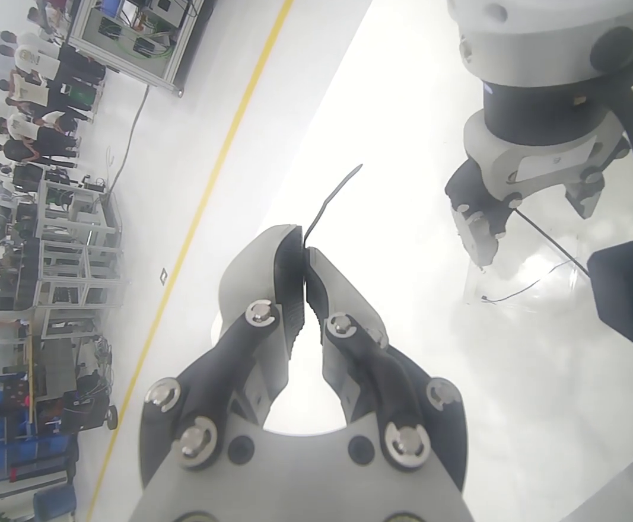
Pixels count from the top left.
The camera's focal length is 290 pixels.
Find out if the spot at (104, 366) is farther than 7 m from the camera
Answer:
no
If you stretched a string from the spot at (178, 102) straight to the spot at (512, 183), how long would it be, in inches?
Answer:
129.4 in
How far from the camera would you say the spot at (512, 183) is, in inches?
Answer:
6.7 in
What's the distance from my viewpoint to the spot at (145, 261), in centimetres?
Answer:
285.0 cm
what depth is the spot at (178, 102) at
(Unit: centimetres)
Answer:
267.1 cm
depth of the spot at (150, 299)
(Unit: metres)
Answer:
2.662 m
